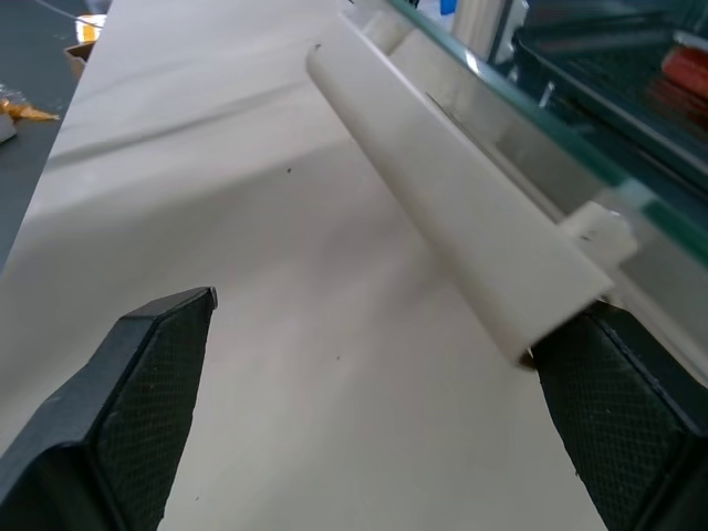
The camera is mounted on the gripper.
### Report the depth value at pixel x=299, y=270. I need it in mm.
Roughly 209 mm.

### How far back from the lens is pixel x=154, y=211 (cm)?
24.4 cm or so.

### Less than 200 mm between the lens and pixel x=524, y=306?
yes

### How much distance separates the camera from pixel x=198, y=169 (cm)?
Around 26.8 cm.

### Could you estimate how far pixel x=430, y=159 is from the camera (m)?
Its depth is about 0.102 m.

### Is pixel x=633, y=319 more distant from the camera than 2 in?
yes

